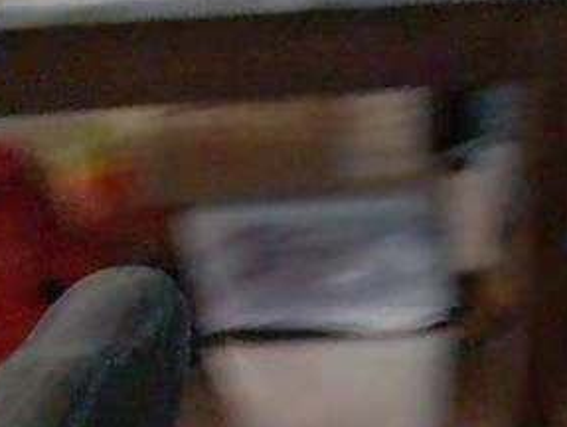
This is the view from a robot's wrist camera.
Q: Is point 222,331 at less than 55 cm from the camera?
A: no
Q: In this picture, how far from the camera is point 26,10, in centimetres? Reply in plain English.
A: Point 26,10 sits 60.5 cm from the camera.
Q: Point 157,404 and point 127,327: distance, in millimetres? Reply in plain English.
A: A string stretched from point 157,404 to point 127,327 would measure 10 mm.
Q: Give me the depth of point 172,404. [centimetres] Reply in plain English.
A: The camera is separated from point 172,404 by 9.6 cm.
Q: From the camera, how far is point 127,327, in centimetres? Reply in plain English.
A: The distance between the lens and point 127,327 is 8.5 cm.
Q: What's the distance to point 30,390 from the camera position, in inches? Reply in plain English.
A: Relative to the camera, point 30,390 sits at a depth of 2.9 in.
